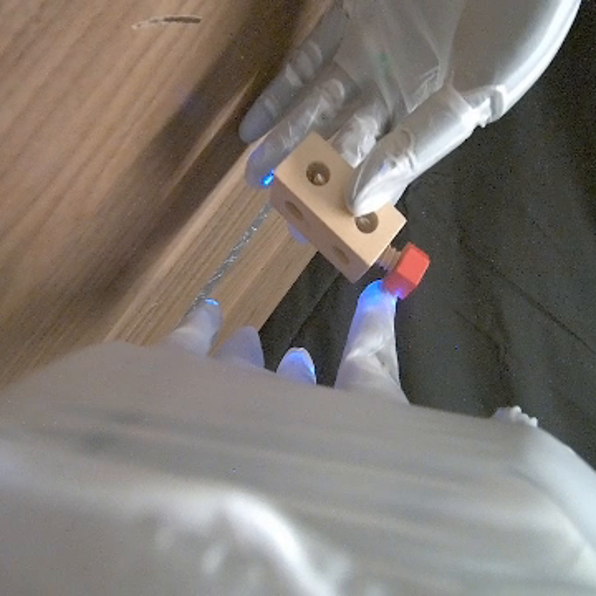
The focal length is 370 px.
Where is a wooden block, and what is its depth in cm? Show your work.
Location: (351, 239)
Edges: (285, 159), (380, 252)
Apparent span = sqrt((380 - 285)^2 + (252 - 159)^2) = 133 px
Physical span ≈ 6.0 cm
Depth = focal length * physical span / apparent span = 370 * 6.0 / 133 = 16.7 cm
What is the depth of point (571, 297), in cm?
60.9
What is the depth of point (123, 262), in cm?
23.2
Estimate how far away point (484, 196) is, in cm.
63.8
